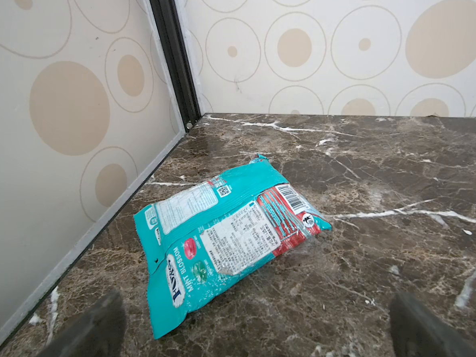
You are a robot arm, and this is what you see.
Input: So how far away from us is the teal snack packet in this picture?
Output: 9.6 inches
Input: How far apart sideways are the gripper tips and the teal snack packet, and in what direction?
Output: left: 1.0 inches
